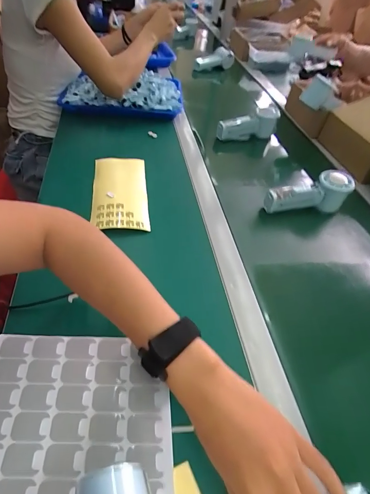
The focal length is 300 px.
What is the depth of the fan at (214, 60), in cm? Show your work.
Endpoints: (194, 60), (234, 57)
Physical size: about 15.2 cm
Size in the image = sqrt((234 - 194)^2 + (60 - 57)^2) = 40 px
Distance from the camera = focal length * physical size / size in the image = 300 * 15.2 / 40 = 114.0 cm
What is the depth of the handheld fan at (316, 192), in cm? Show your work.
Endpoints: (267, 192), (353, 191)
Physical size: about 16.1 cm
Size in the image = sqrt((353 - 267)^2 + (192 - 191)^2) = 86 px
Distance from the camera = focal length * physical size / size in the image = 300 * 16.1 / 86 = 56.2 cm
